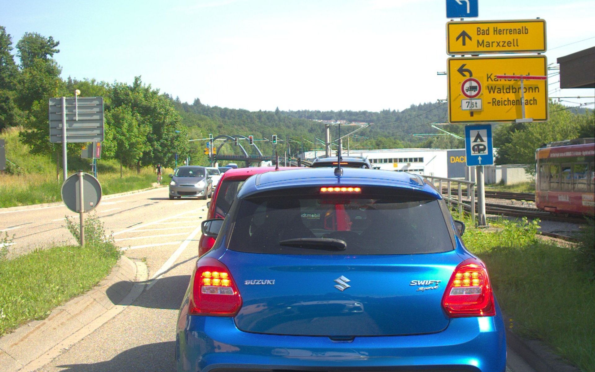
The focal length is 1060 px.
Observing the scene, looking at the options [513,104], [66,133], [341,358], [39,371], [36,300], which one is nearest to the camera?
[341,358]

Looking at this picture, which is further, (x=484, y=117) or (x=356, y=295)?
(x=484, y=117)

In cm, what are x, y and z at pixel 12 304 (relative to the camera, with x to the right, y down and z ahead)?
(-263, 113, 986)

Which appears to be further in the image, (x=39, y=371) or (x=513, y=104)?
(x=513, y=104)

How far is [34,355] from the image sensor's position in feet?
26.8

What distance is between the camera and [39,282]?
11.3m

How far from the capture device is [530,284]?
1123 cm

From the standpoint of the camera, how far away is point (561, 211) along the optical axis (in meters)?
50.1

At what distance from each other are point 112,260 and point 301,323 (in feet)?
29.9

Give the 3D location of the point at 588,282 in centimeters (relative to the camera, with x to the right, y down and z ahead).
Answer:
(323, 110, 1168)

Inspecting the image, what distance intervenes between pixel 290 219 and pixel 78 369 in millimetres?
3314

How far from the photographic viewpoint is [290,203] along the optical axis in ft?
17.6

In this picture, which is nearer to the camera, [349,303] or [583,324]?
[349,303]

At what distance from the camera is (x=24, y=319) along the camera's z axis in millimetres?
9123

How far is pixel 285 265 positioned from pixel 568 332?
378 centimetres

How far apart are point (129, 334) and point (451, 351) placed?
4860 millimetres

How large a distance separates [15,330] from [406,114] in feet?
38.4

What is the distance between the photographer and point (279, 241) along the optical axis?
6.48 metres

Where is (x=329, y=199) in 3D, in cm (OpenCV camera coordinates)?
(18, 9, 556)

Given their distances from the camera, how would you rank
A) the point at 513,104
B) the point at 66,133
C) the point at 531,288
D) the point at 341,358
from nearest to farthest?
the point at 341,358
the point at 531,288
the point at 513,104
the point at 66,133

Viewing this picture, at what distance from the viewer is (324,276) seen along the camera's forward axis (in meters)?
5.27

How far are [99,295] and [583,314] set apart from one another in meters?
4.89

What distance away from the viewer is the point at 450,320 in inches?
208
